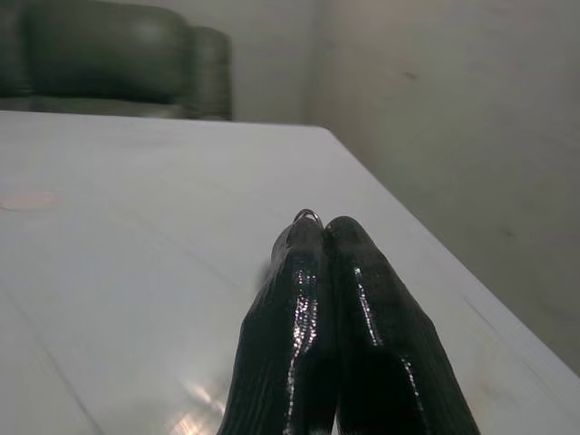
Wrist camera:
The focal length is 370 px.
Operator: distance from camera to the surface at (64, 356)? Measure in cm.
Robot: about 19.8 cm
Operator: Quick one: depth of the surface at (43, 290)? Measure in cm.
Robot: about 24.5 cm
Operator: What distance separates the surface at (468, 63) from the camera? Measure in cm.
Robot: about 73.9 cm
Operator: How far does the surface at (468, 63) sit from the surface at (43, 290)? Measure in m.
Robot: about 0.803 m
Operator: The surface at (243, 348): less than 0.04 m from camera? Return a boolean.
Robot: false
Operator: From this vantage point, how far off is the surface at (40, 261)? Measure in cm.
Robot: about 27.4 cm
